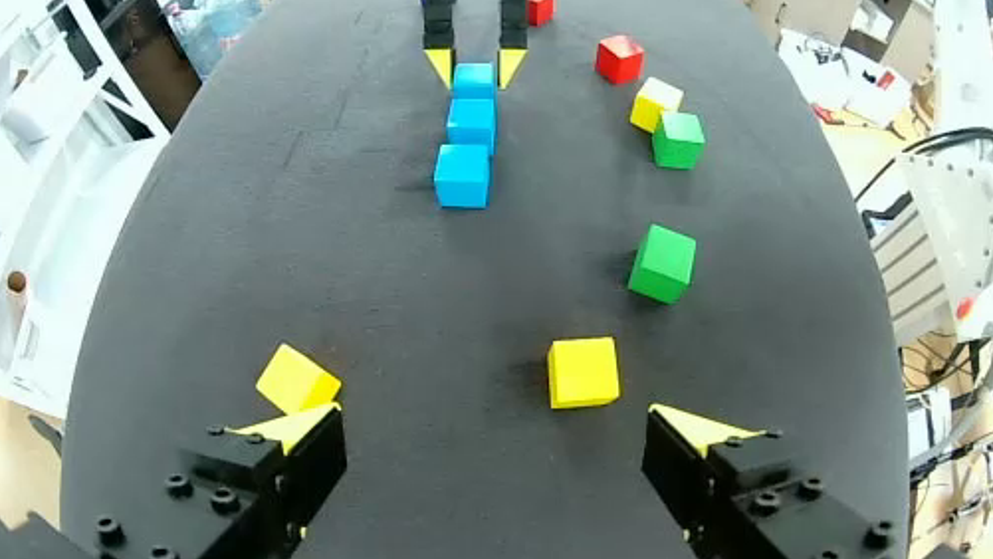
### If this picture were rotated 180 degrees, would the blue cube seen at 462,169 end up to the left or right of the red cube seen at 621,56?
right

### Would pulling the blue cube seen at 462,169 toward the red cube seen at 621,56 mean dragging it to the left in the image?
no

### Trimming the image upward from its lower edge, which of the green cube seen at 664,258 or the red cube seen at 621,56 is the last to be trimmed off?
the red cube

### If pixel rows were numbered from the bottom of the photo upward, which of the blue cube seen at 462,169 or the yellow cube seen at 581,363 would sit on a higher-numbered row?
the blue cube

